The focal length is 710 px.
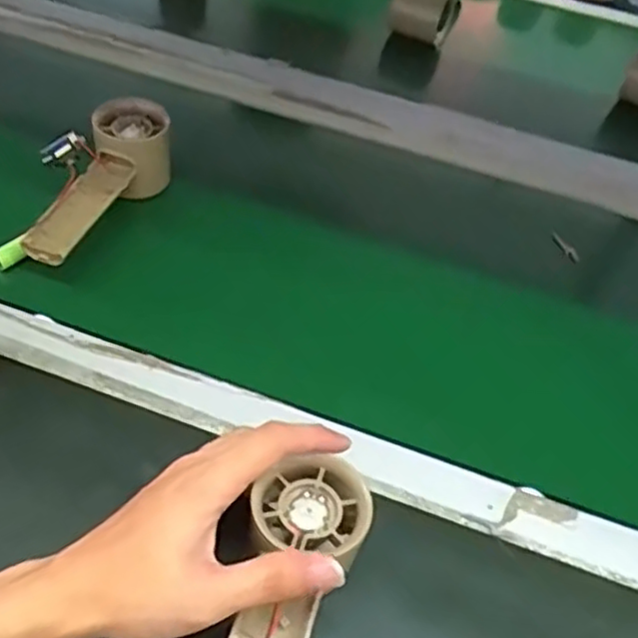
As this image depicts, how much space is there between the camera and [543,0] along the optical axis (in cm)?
96.7

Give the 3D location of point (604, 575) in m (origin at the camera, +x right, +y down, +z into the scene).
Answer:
(0.154, 0.140, 0.392)

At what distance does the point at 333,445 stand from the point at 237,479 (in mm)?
56

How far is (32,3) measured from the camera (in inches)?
28.70

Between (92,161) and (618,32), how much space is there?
74.1cm

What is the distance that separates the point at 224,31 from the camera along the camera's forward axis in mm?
1174

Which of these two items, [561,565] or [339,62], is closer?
[561,565]

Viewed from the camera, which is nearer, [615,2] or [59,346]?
[59,346]

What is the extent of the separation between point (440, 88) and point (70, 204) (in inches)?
28.12

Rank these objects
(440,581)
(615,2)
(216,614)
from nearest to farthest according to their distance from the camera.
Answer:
(216,614)
(440,581)
(615,2)

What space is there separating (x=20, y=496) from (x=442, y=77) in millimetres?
869

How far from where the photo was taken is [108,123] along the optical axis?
53.9 cm

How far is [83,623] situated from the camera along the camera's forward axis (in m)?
0.295

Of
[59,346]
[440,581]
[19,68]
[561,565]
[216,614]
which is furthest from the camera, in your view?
[19,68]

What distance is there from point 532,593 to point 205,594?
17.6 centimetres

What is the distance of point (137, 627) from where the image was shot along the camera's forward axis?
0.296m

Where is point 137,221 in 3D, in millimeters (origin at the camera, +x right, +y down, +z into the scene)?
(-144, -77, 559)

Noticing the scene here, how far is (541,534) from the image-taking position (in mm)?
405

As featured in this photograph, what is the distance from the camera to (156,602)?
0.955 feet

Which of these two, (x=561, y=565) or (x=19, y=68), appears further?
(x=19, y=68)

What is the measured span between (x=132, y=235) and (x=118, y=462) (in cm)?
21.9

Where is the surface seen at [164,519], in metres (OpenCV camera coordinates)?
(-0.069, 0.089, 0.310)

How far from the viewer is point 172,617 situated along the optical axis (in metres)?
0.292
